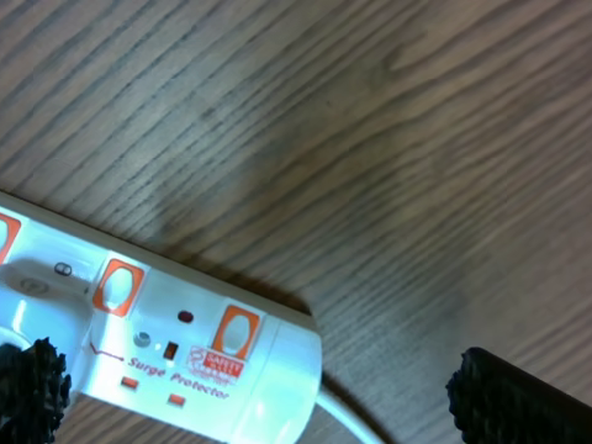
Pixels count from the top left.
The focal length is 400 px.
Could you estimate how far the surface at column 519, row 308 is from the camera? (in cm) Number only.
Answer:
21.4
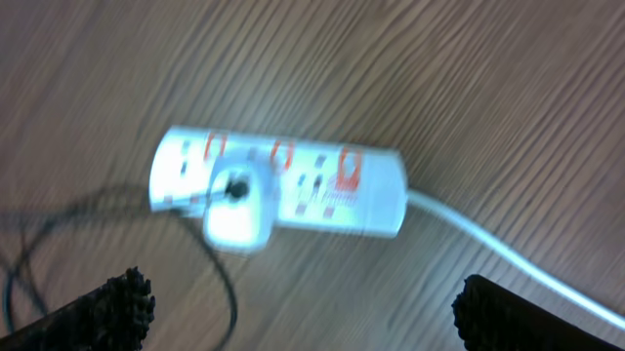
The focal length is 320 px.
Could you estimate how far the surface at column 562, row 72 is from the camera? (in cm) Number only.
Answer:
26.1
